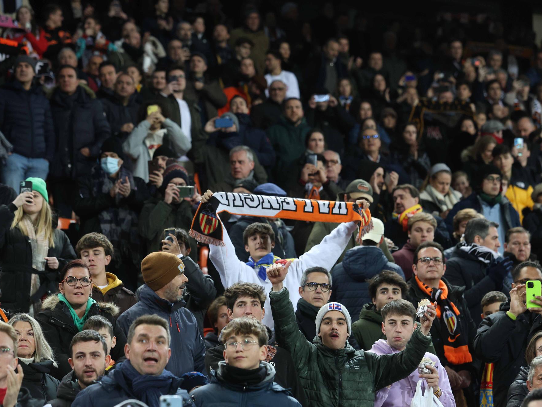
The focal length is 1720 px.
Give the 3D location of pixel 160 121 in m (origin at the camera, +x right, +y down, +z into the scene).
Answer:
(-1.27, -0.94, 19.74)

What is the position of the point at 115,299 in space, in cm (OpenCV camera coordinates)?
(-123, 76, 1363)

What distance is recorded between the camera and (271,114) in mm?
22985

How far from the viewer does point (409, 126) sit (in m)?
23.9

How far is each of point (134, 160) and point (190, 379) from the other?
31.9 feet

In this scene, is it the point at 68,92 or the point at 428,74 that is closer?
the point at 68,92

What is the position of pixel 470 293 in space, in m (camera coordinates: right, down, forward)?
(1.80, 0.81, 15.48)

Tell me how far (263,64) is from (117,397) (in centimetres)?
1780

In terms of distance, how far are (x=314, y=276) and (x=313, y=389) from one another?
187 centimetres

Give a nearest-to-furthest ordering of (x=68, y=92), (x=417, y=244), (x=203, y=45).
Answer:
(x=417, y=244) → (x=68, y=92) → (x=203, y=45)

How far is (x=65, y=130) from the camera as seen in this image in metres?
19.6

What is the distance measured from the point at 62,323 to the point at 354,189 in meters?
5.82

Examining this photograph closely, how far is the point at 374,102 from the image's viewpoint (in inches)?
1060

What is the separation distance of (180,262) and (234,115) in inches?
386

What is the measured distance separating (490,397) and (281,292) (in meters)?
3.27

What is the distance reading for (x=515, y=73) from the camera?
3313 centimetres

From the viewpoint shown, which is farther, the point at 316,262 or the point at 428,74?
the point at 428,74

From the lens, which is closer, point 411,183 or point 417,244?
point 417,244

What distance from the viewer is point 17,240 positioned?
47.3 ft

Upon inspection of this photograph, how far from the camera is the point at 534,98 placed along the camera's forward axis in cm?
3021

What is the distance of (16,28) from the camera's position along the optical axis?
22.4 m

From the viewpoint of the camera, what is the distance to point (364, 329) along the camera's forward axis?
12918 millimetres

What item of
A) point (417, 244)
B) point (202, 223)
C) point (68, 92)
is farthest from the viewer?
point (68, 92)
